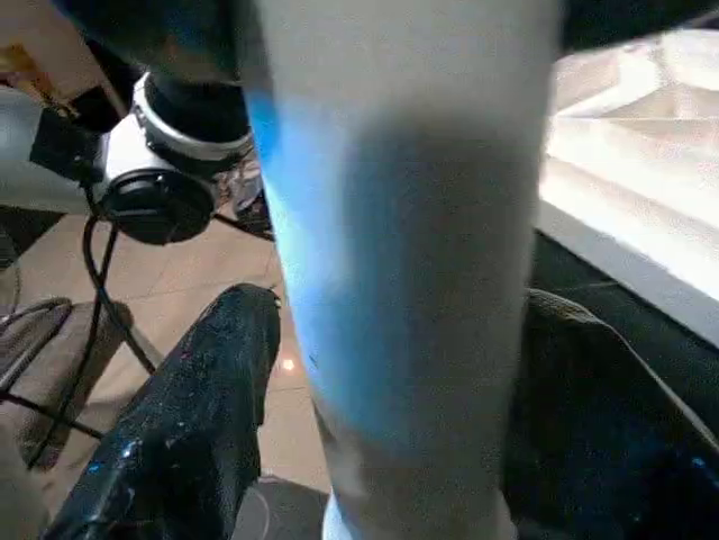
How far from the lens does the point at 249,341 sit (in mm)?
72

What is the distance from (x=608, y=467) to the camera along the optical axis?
0.203ft

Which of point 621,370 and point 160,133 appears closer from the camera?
point 621,370

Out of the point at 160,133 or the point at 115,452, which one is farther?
the point at 160,133

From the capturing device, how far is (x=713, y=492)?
0.05 metres

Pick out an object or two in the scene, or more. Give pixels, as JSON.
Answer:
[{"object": "leg", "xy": [404, 259]}]

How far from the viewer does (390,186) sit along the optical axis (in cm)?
4.9

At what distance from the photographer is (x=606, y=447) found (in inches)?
2.47

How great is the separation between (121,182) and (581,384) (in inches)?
9.97

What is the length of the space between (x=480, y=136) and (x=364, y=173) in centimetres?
1.3

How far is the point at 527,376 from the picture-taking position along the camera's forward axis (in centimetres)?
7.6

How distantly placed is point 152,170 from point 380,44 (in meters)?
0.24

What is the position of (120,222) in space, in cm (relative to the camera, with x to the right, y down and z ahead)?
(-13.9, -3.1, 25.9)

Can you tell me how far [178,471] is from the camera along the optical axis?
5.4 centimetres

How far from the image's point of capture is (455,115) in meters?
0.05

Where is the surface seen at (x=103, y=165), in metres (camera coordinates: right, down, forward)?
(-0.145, -0.062, 0.251)

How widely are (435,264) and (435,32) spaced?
2.5 centimetres

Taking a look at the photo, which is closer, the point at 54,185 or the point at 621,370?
the point at 621,370
